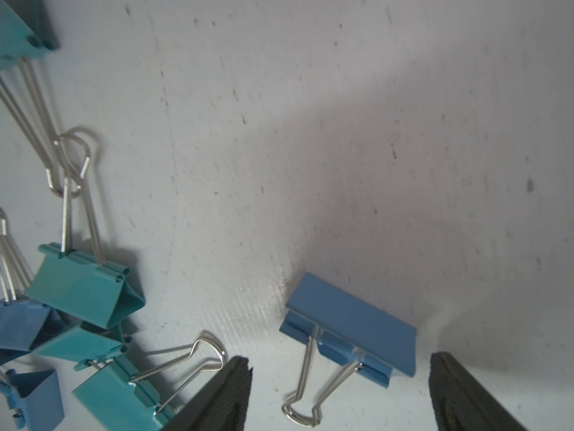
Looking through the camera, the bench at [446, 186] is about 74 millimeters away.
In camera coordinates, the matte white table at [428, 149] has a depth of 73 millimeters.
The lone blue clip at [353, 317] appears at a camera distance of 87 millimeters.
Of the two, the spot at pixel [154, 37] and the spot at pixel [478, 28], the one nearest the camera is the spot at pixel [478, 28].
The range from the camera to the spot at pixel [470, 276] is 76 millimeters.
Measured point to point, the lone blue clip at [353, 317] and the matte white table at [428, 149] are 61 millimeters apart.
